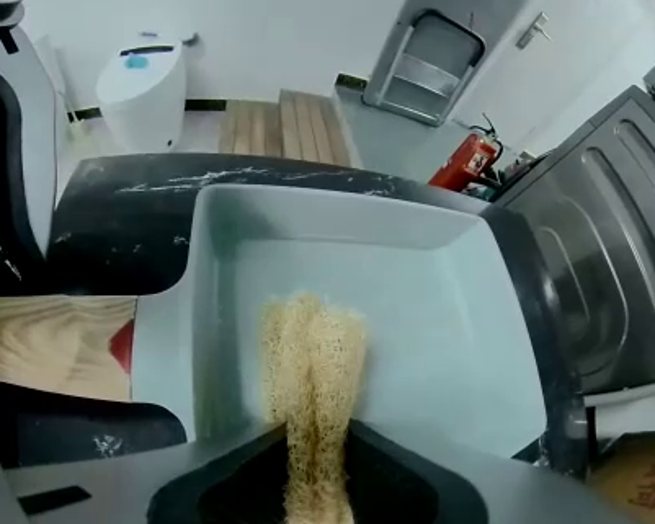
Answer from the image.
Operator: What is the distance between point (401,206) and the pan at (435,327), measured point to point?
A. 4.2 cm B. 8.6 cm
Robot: B
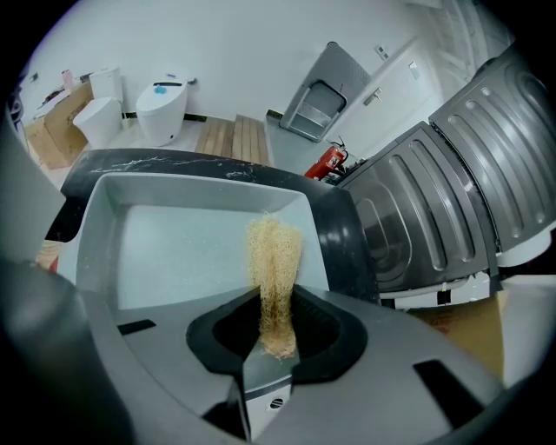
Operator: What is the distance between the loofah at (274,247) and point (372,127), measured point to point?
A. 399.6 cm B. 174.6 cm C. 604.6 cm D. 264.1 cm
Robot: D
